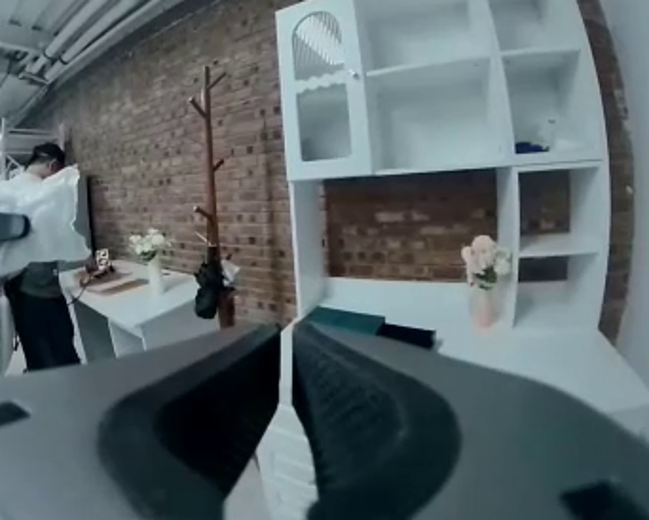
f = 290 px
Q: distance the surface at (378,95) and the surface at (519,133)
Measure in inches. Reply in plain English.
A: Just about 20.6 inches.
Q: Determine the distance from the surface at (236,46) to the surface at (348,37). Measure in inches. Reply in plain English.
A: Estimated: 32.3 inches.
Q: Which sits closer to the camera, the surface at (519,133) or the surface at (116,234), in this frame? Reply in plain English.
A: The closer one is the surface at (519,133).
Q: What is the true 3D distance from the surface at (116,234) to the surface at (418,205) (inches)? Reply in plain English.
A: ~85.6 inches
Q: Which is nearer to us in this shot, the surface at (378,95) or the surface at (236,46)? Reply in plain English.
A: The surface at (378,95).
